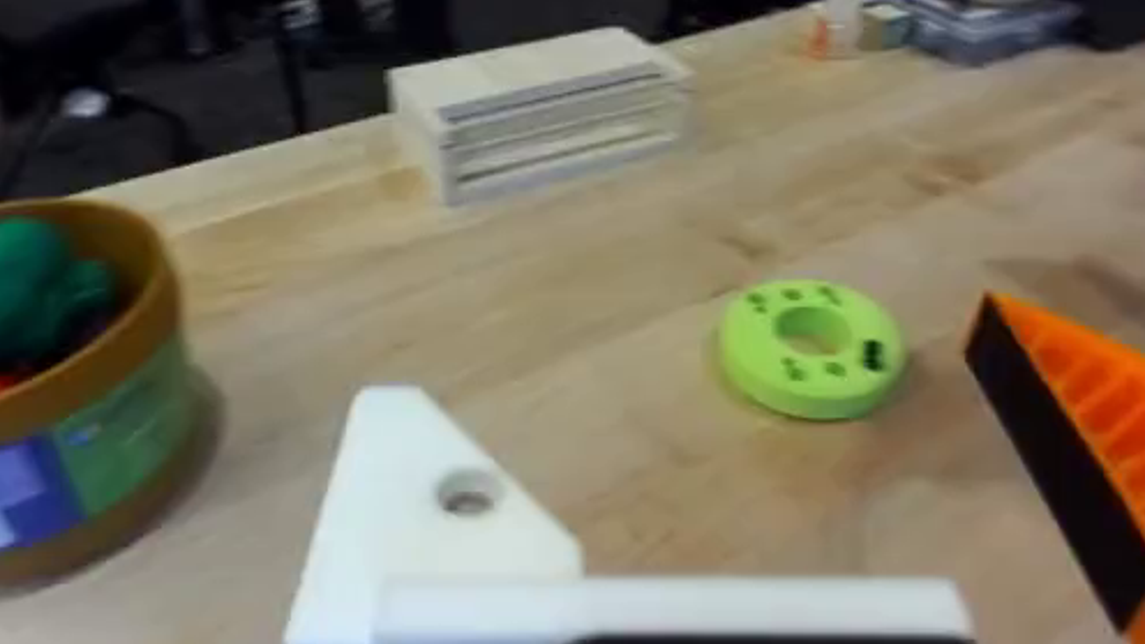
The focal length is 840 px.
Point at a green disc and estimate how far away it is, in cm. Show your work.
Pixel: (809, 335)
Endpoints: (721, 349), (903, 349)
Apparent size = 903 − 721 = 182 px
Physical size ≈ 8.6 cm
Depth = focal length × physical size ÷ apparent size = 840 × 8.6 ÷ 182 = 39.7 cm
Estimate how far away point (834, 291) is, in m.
0.438
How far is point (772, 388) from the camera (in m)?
0.391
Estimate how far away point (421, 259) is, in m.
0.498
